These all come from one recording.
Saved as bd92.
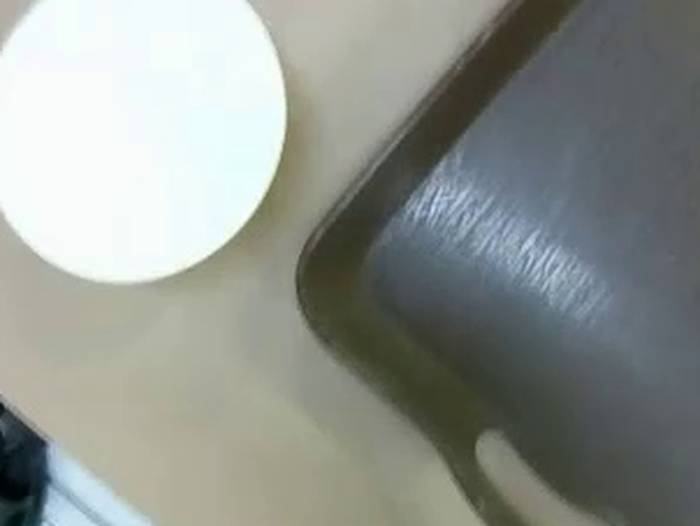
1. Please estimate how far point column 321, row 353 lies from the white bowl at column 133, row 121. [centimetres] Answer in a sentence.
The vector from point column 321, row 353 to the white bowl at column 133, row 121 has a length of 12.0 cm.
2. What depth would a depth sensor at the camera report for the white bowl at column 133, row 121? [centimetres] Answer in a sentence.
The camera sees the white bowl at column 133, row 121 at a depth of 29.8 cm.
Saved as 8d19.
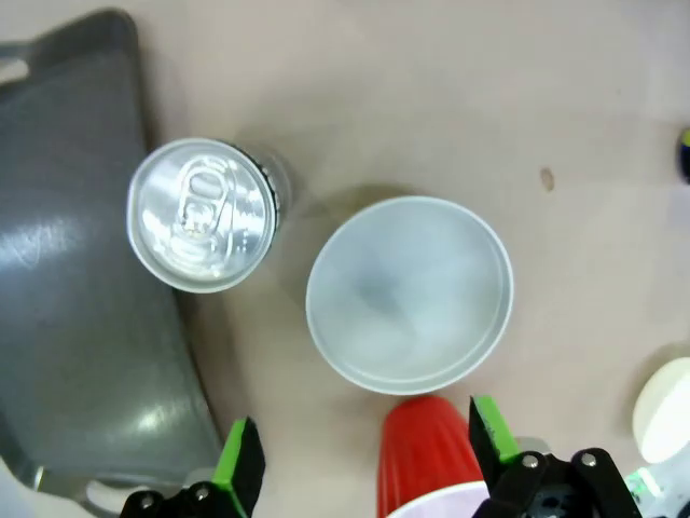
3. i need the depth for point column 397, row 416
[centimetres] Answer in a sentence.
In camera coordinates, point column 397, row 416 has a depth of 27.4 cm.
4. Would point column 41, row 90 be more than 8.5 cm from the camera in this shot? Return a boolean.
True
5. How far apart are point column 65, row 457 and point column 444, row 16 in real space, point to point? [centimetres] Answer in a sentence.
Point column 65, row 457 and point column 444, row 16 are 45.8 cm apart.
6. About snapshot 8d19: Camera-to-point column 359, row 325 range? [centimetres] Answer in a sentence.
From where the picture was taken, point column 359, row 325 is about 26.0 cm away.
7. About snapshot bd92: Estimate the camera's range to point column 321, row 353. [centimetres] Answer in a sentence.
Relative to the camera, point column 321, row 353 sits at a depth of 34.4 cm.
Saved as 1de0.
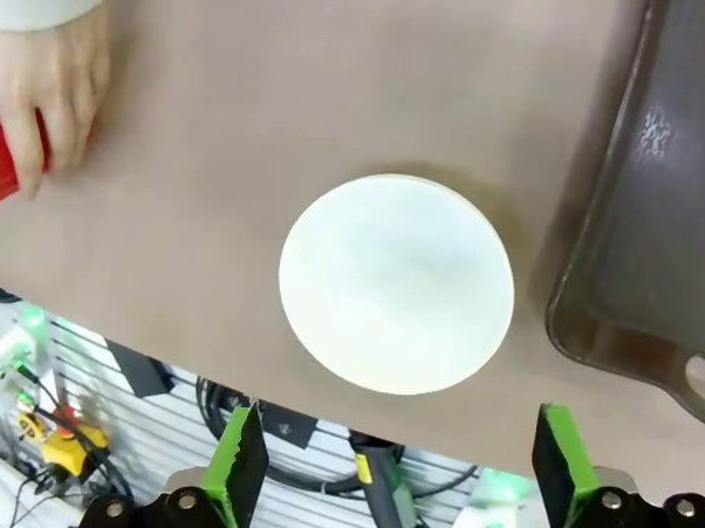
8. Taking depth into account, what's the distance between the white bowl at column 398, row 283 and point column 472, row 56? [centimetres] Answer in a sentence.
Going straight from the white bowl at column 398, row 283 to point column 472, row 56 covers 11.8 cm.
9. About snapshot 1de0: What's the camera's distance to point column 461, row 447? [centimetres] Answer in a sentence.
Looking through the camera, point column 461, row 447 is about 32.0 cm away.
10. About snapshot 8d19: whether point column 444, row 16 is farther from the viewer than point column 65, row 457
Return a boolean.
False
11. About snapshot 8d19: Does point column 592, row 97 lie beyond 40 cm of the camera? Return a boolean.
False
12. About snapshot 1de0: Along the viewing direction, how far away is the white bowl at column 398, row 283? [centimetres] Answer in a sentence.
The image puts the white bowl at column 398, row 283 at a depth of 23.8 cm.
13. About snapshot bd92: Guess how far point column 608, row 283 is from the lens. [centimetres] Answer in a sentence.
Point column 608, row 283 has a depth from the camera of 32.9 cm.
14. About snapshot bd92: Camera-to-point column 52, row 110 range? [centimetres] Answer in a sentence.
In camera coordinates, point column 52, row 110 has a depth of 29.6 cm.
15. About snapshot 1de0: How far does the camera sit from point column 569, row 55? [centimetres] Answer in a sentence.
The image puts point column 569, row 55 at a depth of 21.4 cm.
